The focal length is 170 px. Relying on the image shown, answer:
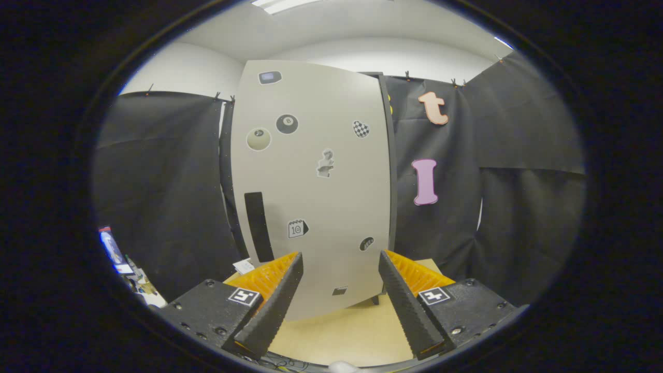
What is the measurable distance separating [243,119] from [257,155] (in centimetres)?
8.2

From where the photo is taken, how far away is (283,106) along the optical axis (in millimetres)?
271

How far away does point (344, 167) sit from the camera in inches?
13.88

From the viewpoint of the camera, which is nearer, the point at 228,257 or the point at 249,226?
the point at 249,226

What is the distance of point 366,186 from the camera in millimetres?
385

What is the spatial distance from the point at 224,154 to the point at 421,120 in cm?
142.0

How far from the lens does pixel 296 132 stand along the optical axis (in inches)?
11.58

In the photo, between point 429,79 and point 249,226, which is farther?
point 429,79

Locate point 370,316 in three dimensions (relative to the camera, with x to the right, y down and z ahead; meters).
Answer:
(0.133, 0.555, 0.486)

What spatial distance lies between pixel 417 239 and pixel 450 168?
1.884 feet

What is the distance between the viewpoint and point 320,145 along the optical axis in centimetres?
32.1

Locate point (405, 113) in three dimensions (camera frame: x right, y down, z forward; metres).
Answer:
(0.438, -0.580, 0.896)

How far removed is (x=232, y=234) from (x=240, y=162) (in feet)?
3.846

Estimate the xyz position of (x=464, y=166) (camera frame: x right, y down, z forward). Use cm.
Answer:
(83.6, -20.5, 86.6)

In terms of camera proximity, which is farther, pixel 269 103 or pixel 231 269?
pixel 231 269

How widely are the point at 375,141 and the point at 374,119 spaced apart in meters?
0.067

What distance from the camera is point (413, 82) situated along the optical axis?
0.839 metres

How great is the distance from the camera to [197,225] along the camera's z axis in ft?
2.978

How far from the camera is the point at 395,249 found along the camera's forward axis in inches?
40.90

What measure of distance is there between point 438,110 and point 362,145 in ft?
3.036

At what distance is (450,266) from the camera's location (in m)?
0.961
